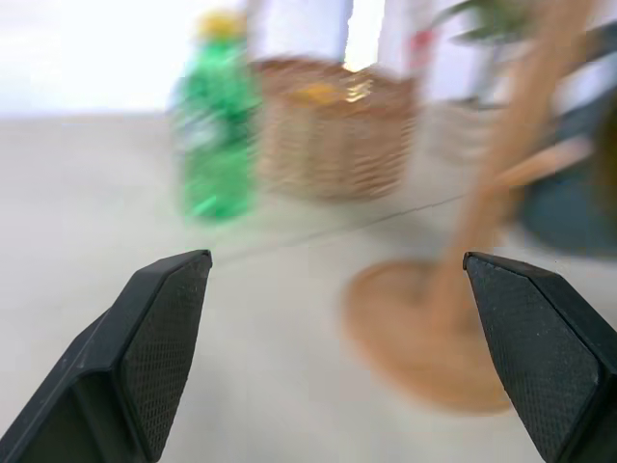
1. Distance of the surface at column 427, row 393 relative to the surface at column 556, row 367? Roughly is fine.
146 mm
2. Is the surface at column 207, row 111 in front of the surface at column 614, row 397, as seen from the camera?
no
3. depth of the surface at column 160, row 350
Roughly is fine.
69 mm
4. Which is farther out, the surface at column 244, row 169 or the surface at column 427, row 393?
the surface at column 244, row 169
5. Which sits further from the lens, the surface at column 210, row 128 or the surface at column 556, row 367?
the surface at column 210, row 128
